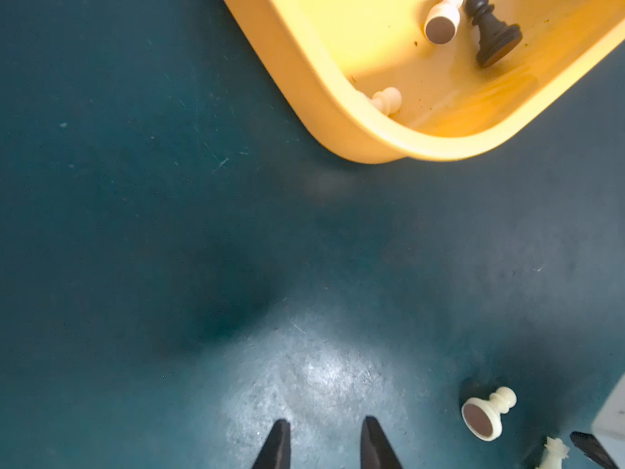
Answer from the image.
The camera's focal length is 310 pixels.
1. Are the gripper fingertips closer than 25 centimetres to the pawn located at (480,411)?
yes
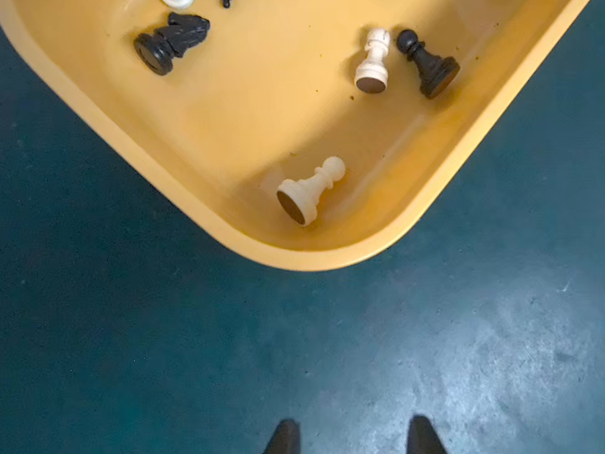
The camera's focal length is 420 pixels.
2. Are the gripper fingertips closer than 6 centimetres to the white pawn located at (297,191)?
no
